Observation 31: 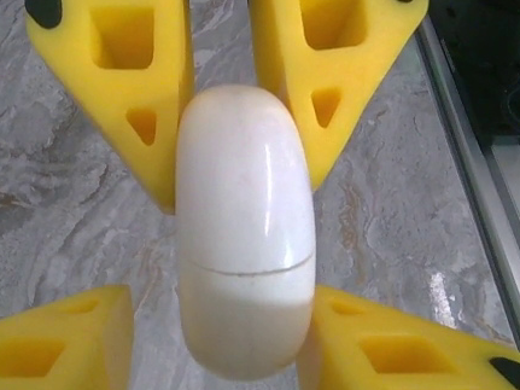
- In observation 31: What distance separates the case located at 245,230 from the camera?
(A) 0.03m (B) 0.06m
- B
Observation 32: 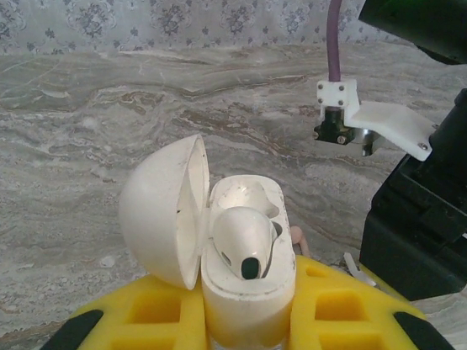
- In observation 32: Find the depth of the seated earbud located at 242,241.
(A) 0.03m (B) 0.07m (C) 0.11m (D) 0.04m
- B
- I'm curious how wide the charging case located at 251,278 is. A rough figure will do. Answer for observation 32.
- 0.04m
